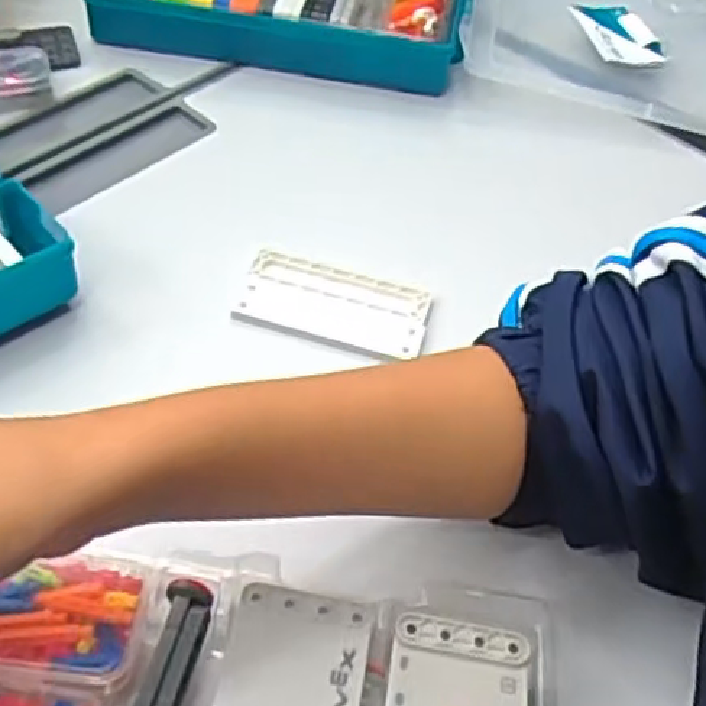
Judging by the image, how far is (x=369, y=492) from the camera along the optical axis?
0.351m

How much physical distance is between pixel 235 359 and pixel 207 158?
0.515 feet

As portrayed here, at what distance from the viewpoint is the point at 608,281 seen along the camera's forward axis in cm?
37.2

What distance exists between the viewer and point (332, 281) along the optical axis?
1.641ft

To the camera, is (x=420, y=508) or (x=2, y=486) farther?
(x=420, y=508)

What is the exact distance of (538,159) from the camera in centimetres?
60.7

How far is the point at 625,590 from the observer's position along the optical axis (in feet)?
1.328

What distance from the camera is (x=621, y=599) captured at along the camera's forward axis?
40.3cm

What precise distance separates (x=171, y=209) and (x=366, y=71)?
170mm

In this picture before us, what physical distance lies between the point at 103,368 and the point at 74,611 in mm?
151

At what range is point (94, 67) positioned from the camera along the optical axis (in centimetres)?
62.0

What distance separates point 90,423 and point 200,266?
0.260 metres

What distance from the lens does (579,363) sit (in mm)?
354

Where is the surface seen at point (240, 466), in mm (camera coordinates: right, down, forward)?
(-37, 37, 313)

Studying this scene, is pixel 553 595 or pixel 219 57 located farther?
pixel 219 57

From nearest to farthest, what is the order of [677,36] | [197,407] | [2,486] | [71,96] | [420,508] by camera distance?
[2,486] < [197,407] < [420,508] < [71,96] < [677,36]

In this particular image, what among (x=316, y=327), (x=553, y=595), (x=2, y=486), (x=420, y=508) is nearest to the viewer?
(x=2, y=486)

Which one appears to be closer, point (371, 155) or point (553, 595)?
point (553, 595)

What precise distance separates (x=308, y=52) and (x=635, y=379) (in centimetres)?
36.8

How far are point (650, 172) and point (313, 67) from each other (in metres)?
0.240

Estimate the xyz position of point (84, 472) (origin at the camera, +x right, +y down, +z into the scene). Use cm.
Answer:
(-7.9, 3.5, 28.0)

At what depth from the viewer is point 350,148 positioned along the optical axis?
608 millimetres

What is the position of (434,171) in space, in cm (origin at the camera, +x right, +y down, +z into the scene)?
(5.5, -12.2, 61.1)
